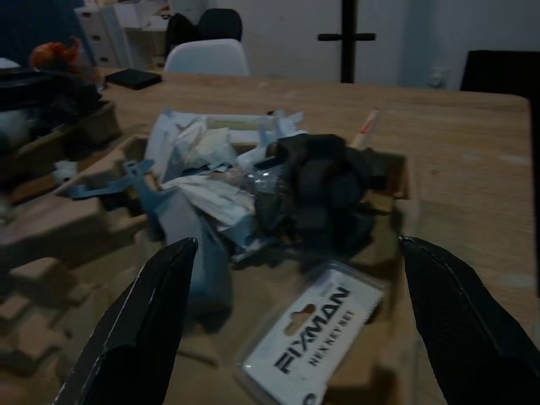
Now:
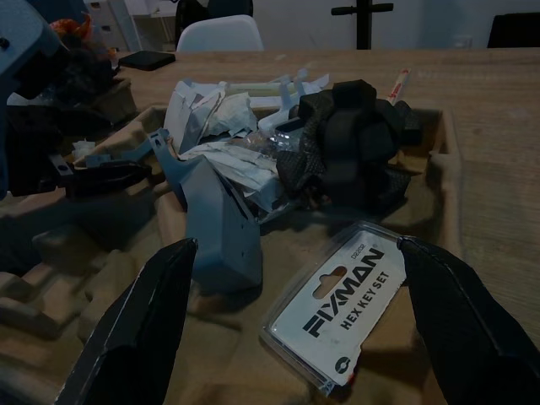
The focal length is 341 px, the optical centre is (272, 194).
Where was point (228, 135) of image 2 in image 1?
[208, 169]
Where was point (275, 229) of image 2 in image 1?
[251, 265]
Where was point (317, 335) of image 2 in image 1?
[287, 372]
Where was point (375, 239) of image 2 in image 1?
[342, 277]
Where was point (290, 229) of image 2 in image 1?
[265, 264]
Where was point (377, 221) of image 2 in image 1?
[345, 260]
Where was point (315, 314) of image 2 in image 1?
[286, 351]
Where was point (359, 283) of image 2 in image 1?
[326, 320]
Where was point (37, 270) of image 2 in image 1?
[12, 303]
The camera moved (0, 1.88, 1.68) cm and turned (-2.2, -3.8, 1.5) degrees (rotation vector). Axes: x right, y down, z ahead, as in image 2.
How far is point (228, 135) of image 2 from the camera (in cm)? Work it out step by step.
Same point in image 1: (208, 169)
Lens distortion: small
Corrected for the turn = (208, 169) rotated by (2.2, 3.8, -1.5) degrees = (230, 157)
Parallax in y = 157 − 135 = 22 px
Pixels from centre = 157 − 194 = -37 px
Depth = (focal length × move down − pixels from centre × move ahead) ÷ parallax = (341 × 1.88 − (-37) × 1.68) ÷ 22 = (641.08 − (-62.16)) ÷ 22 = 703.24 ÷ 22 = 32.0 cm
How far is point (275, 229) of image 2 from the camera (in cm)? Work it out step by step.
Same point in image 1: (251, 265)
Lens distortion: small
Corrected for the turn = (251, 265) rotated by (2.2, 3.8, -1.5) degrees = (275, 252)
Parallax in y = 252 − 229 = 23 px
Pixels from centre = 252 − 194 = 58 px
Depth = (focal length × move down − pixels from centre × move ahead) ÷ parallax = (341 × 1.88 − 58 × 1.68) ÷ 23 = (641.08 − 97.44) ÷ 23 = 543.64 ÷ 23 = 23.6 cm
